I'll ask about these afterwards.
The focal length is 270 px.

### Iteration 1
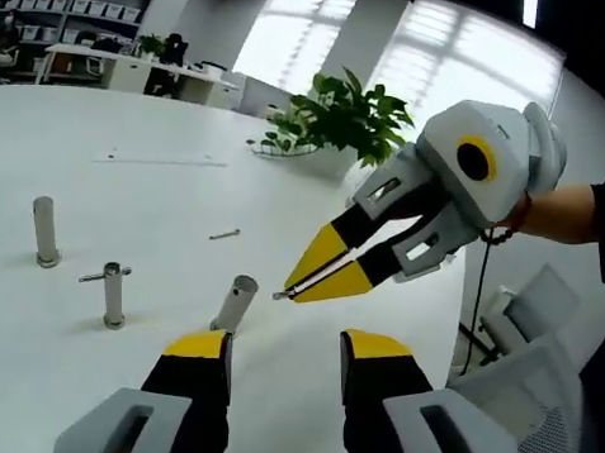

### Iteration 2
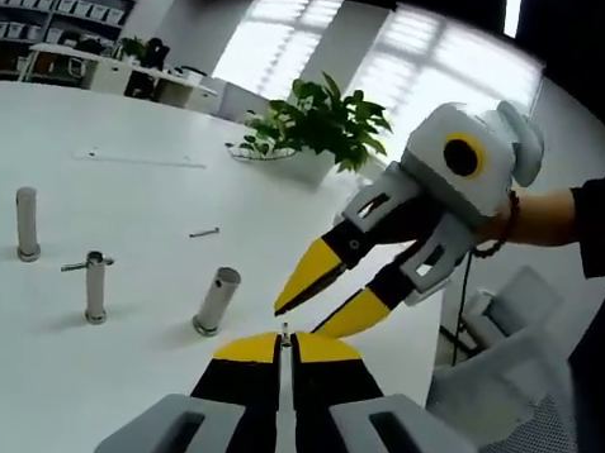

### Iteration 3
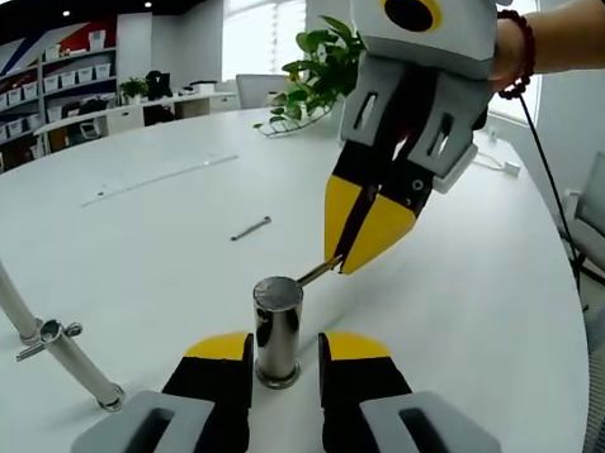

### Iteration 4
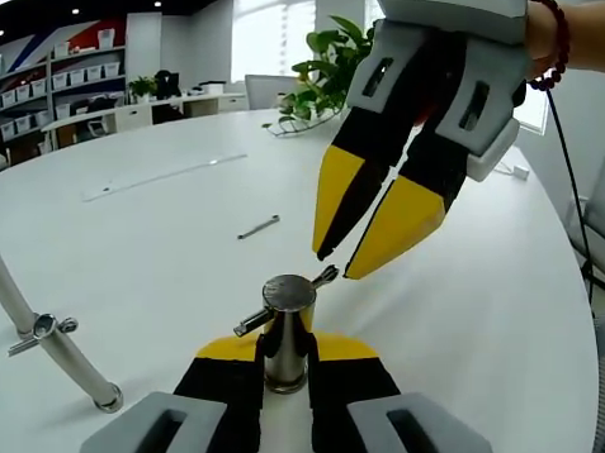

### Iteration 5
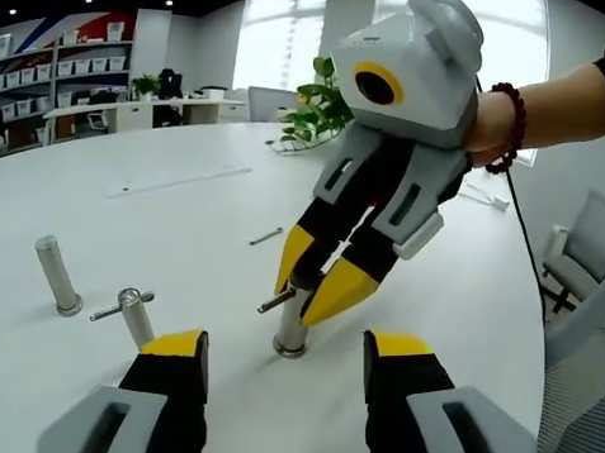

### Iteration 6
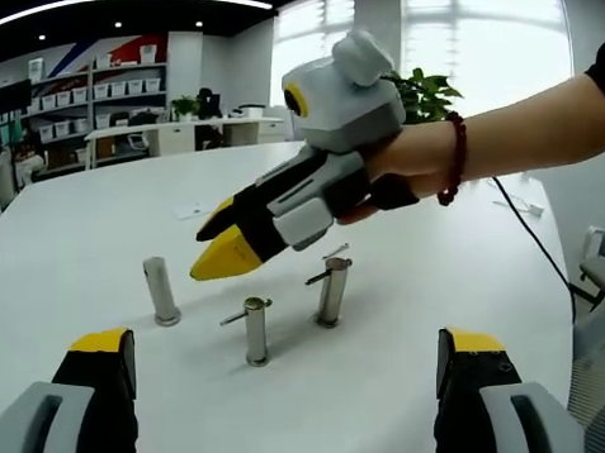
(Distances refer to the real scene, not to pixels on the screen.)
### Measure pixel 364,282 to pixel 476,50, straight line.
around 2.643 metres

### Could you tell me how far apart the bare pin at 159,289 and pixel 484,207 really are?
around 0.756 metres

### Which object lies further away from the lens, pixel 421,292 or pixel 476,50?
pixel 476,50

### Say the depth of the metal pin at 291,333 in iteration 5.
around 0.169 metres

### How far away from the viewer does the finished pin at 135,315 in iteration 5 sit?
around 0.116 metres

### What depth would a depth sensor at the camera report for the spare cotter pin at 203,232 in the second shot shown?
around 0.344 metres

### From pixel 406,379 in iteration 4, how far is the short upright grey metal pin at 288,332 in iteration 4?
around 0.086 metres

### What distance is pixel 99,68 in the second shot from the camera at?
around 1.718 metres

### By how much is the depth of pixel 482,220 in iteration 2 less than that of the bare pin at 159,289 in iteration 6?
0.058 metres

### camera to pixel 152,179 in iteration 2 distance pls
around 0.388 metres

